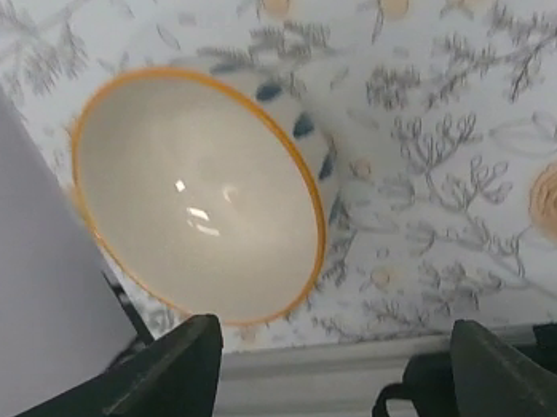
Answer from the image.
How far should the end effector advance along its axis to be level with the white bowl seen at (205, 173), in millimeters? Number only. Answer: 131
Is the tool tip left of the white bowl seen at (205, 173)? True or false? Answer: False
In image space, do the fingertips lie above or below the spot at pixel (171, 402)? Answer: Above
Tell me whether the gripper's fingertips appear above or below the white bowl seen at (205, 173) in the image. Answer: Below
